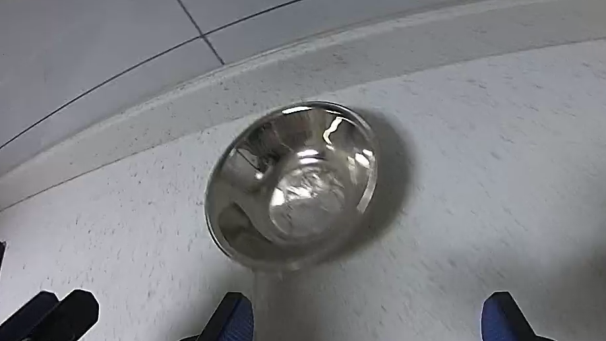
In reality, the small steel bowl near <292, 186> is 13 cm wide.
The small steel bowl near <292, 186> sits 30 cm from the camera.
